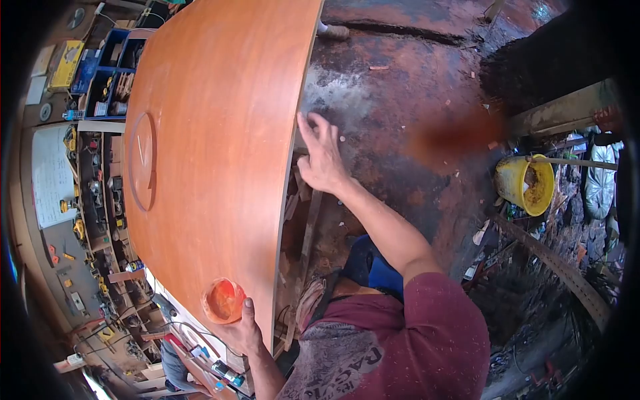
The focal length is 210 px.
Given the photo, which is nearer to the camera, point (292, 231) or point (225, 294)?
point (225, 294)

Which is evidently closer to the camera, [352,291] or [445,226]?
[352,291]

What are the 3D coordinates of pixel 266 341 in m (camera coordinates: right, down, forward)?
(-0.169, 0.457, 0.514)

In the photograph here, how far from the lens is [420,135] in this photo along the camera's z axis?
3.514 feet

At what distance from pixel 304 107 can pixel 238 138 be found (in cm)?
103.1

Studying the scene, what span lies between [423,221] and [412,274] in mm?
946

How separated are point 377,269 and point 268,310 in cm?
31.5

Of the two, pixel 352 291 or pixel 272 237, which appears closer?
pixel 272 237

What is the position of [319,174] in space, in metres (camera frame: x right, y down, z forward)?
(-0.002, -0.038, 0.369)

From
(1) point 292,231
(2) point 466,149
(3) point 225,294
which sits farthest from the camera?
(1) point 292,231

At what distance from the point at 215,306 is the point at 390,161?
1.152 metres

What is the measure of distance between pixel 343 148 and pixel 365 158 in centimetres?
15.9

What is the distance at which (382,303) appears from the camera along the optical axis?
0.407m

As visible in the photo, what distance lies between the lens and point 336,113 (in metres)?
1.266

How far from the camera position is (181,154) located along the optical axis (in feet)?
1.680

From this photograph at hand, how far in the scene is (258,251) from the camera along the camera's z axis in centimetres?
45.3

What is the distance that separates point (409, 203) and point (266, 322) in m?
1.031

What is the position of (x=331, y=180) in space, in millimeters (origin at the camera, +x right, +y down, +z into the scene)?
(21, -28, 372)

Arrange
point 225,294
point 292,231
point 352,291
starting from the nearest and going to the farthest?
point 225,294 → point 352,291 → point 292,231

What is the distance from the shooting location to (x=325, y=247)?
1426mm

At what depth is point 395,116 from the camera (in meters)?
1.102

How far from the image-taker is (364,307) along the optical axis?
0.409m

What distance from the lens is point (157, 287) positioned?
932 mm
